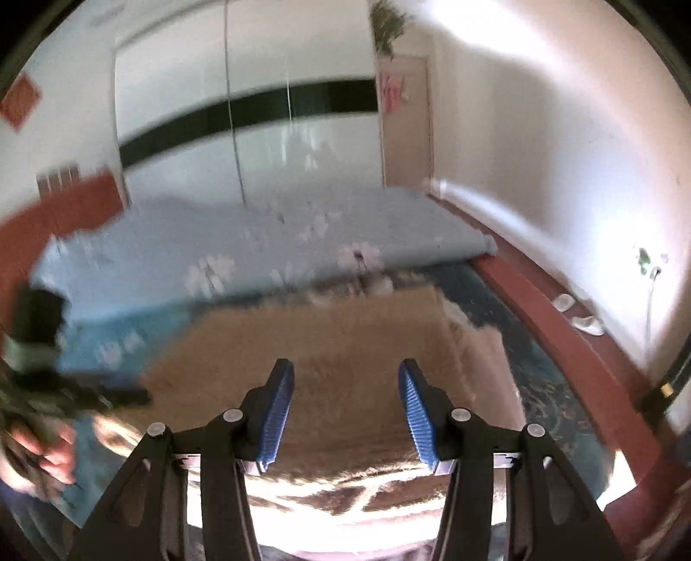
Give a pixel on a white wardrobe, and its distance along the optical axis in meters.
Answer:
(259,129), 1.468 meters

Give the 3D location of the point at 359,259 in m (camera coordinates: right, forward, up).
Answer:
(0.042, 0.701, 0.101)

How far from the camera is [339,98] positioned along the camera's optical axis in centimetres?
140.4

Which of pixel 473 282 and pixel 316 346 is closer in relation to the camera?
pixel 316 346

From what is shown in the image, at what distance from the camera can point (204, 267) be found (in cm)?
79.1

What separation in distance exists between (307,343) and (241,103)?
6.125 feet

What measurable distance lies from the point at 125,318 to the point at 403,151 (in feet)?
10.67

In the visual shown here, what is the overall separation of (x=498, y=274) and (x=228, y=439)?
766mm

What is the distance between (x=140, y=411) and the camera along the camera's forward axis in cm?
15.0

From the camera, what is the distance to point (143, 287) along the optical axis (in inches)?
29.01

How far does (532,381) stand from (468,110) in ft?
8.81

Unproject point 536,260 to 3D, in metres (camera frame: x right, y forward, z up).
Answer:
(1.491, 1.653, 0.282)

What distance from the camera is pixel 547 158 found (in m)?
1.23

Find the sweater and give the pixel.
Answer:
(345,345)

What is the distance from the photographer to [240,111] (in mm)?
1374

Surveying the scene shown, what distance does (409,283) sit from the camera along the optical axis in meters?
0.68

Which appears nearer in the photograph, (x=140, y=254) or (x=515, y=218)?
(x=140, y=254)

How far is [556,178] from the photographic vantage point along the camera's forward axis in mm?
1211

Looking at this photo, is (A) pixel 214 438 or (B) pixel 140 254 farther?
(B) pixel 140 254
